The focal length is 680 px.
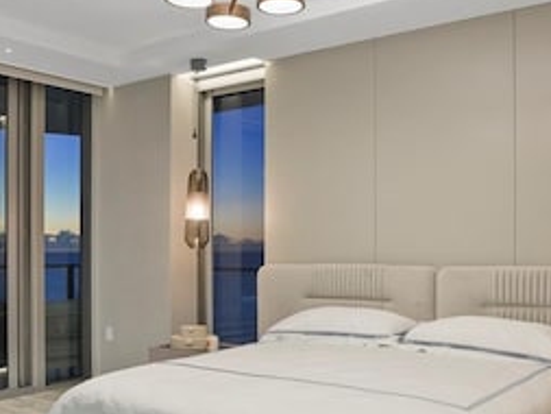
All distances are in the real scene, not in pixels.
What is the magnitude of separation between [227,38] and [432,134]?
1590mm

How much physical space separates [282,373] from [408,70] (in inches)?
96.1

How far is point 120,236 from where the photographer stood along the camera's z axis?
605 centimetres

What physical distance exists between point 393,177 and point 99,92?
297 cm

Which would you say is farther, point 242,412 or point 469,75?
point 469,75

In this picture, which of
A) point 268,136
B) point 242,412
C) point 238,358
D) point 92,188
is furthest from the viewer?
point 92,188

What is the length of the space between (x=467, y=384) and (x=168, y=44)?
3453 millimetres

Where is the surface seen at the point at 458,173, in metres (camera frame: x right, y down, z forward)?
(1.18, -0.21, 4.40)

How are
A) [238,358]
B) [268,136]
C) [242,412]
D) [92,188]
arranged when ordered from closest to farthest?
1. [242,412]
2. [238,358]
3. [268,136]
4. [92,188]

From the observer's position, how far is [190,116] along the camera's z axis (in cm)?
588

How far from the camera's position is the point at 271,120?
533 centimetres

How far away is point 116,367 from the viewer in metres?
6.04

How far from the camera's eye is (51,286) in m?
5.94

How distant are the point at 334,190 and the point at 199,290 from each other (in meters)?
1.65

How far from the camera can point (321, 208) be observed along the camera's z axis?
5024 millimetres

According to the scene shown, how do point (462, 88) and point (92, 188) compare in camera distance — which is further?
point (92, 188)

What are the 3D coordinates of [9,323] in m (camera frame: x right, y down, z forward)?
(-2.20, 0.97, 5.60)

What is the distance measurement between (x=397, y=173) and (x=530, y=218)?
3.09ft

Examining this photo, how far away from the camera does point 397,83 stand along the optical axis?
4.71 meters

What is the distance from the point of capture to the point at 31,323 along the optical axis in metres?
5.71

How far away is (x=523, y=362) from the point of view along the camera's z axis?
3331mm

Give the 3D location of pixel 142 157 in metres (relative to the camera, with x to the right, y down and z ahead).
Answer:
(-1.15, -0.41, 5.92)

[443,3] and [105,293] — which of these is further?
[105,293]
